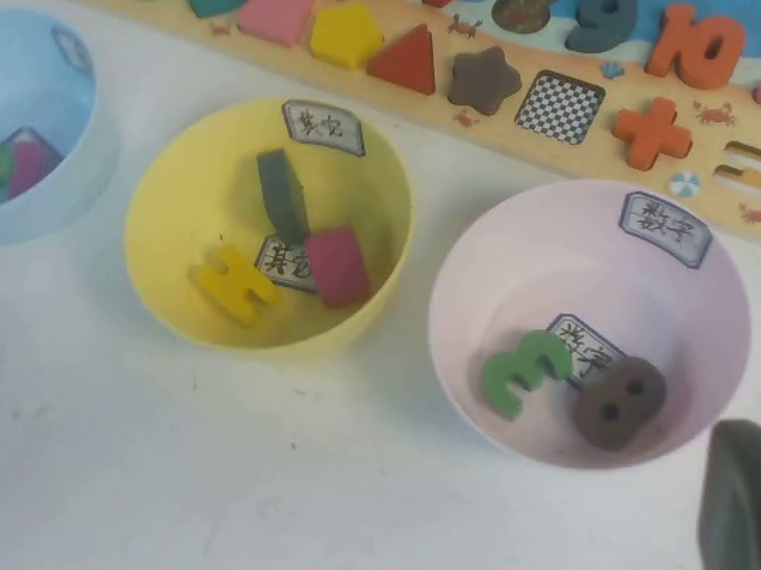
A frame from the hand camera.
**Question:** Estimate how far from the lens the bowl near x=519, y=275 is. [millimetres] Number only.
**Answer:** 365

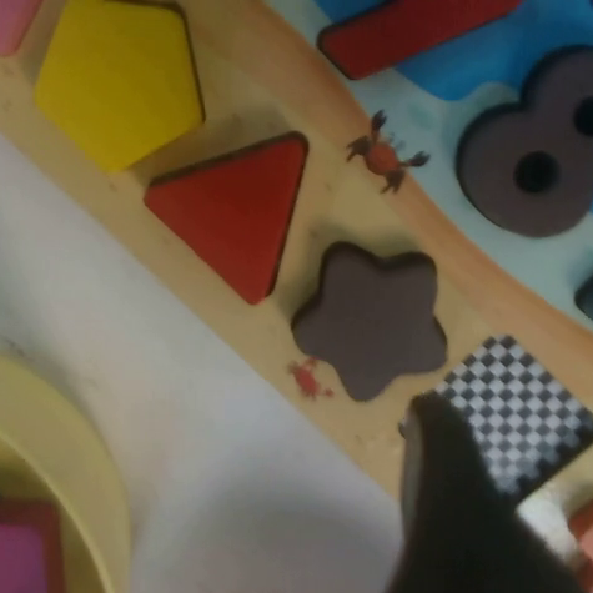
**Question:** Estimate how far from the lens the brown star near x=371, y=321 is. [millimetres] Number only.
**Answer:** 172

